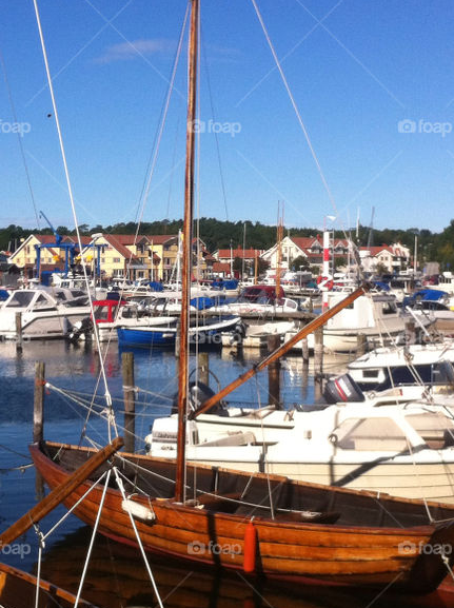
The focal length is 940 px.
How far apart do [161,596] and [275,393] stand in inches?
489

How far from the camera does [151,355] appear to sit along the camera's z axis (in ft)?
173

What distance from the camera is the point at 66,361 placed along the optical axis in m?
50.5

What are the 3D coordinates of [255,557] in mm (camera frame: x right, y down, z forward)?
(417, 3794, 14253)

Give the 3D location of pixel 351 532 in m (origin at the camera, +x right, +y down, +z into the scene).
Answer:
(1.74, 3.21, 13.46)

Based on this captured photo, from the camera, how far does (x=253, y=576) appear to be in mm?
14426

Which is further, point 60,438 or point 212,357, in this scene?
point 212,357

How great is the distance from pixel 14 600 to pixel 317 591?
508 cm

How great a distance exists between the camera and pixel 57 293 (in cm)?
6635

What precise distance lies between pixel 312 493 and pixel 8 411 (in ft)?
62.4

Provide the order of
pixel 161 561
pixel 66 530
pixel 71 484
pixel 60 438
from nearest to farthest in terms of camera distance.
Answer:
pixel 71 484
pixel 161 561
pixel 66 530
pixel 60 438

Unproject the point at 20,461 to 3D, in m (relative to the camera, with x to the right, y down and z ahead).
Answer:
(-5.43, 4.12, 24.72)

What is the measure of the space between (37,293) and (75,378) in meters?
22.7

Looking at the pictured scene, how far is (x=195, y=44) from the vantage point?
15.5 m

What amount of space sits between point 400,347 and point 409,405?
8.91 metres

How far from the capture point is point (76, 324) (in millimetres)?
60892

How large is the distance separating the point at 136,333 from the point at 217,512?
39.6 metres

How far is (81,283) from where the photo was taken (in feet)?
249

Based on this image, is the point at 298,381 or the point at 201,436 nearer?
the point at 201,436

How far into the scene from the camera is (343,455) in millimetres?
16943

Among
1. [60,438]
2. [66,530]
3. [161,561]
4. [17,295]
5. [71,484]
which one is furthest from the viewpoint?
[17,295]

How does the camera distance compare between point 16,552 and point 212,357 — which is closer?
point 16,552

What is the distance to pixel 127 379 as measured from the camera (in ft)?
86.6
